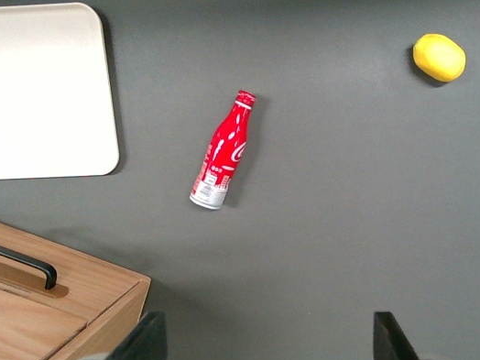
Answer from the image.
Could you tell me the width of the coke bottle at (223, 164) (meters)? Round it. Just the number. 0.05
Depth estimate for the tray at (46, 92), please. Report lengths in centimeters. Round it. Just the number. 57
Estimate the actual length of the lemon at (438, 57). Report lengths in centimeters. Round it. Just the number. 8
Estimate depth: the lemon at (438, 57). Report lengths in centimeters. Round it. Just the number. 50
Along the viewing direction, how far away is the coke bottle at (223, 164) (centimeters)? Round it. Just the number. 55
